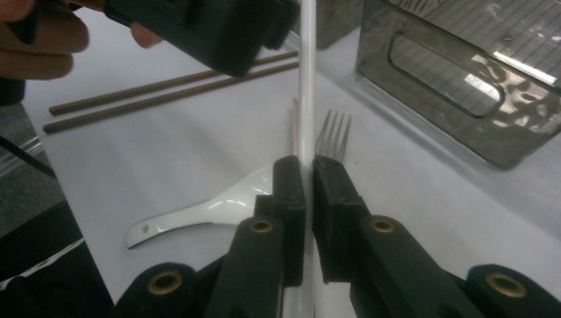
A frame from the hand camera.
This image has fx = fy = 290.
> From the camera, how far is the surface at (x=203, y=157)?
24.1cm.
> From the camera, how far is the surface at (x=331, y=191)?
7.8cm.
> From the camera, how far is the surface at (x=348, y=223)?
7.5cm.
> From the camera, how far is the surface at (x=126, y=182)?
23.6cm.
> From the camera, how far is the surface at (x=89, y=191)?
23.5cm.
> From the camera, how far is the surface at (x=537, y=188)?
20.0cm.
